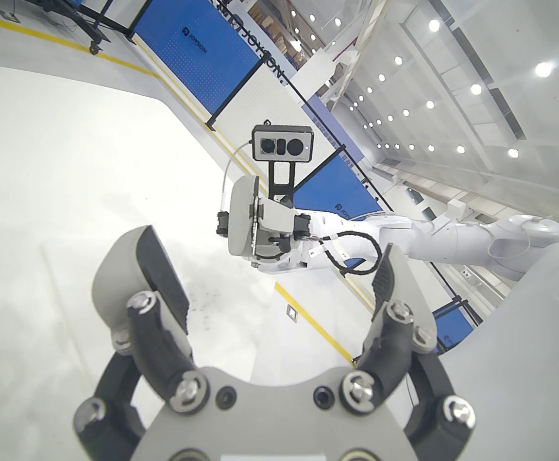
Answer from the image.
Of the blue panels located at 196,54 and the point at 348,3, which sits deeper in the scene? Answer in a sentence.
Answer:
The more distant is the point at 348,3.
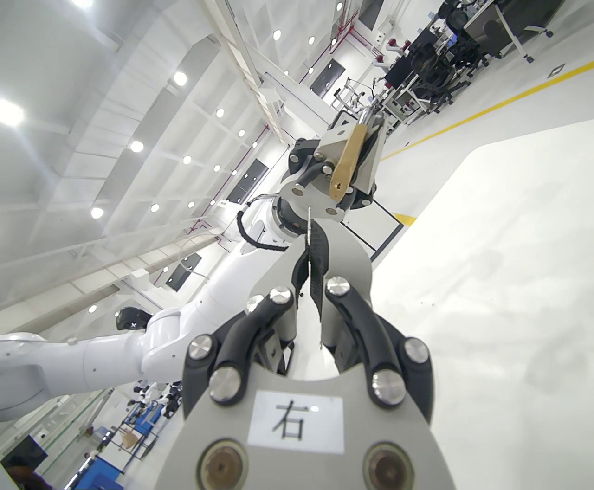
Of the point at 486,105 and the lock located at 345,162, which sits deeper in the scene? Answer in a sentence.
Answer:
The more distant is the point at 486,105.
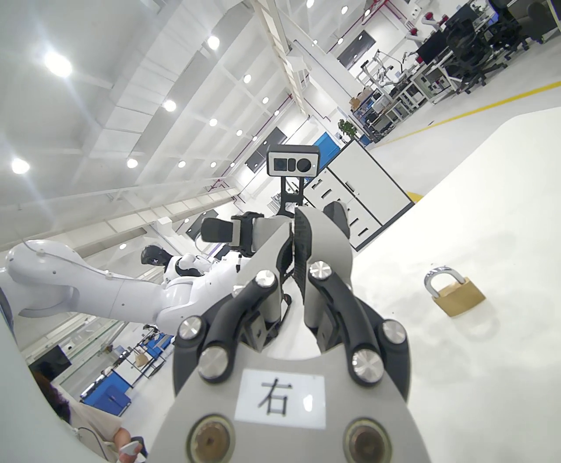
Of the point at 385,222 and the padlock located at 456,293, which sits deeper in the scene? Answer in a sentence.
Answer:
The more distant is the point at 385,222.
